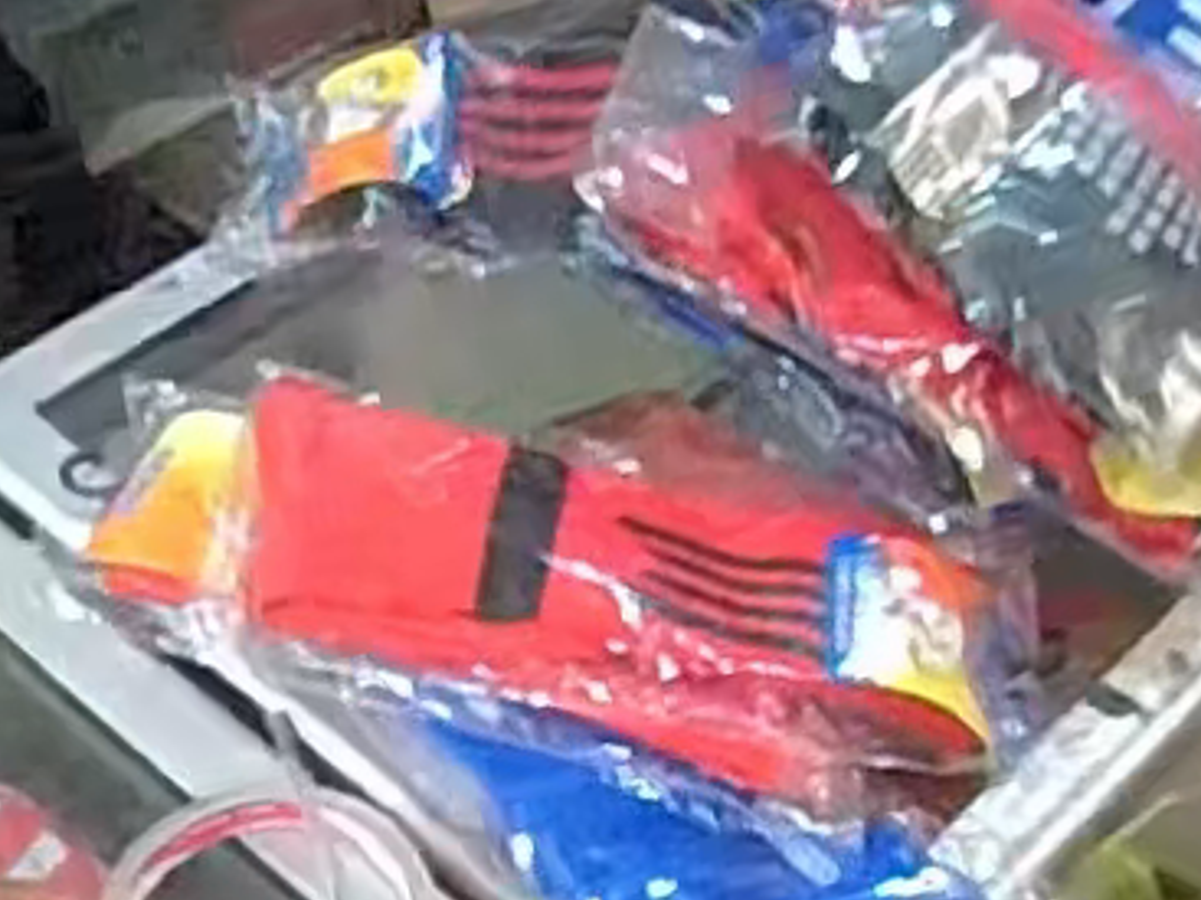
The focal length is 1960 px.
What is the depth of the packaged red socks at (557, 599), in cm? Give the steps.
Edges: (143, 449), (1026, 719)
Actual size ≈ 27.9 cm
Apparent size = √((1026 − 143)² + (719 − 449)²) = 923 px
Distance from the camera = focal length × actual size ÷ apparent size = 1960 × 27.9 ÷ 923 = 59.2 cm
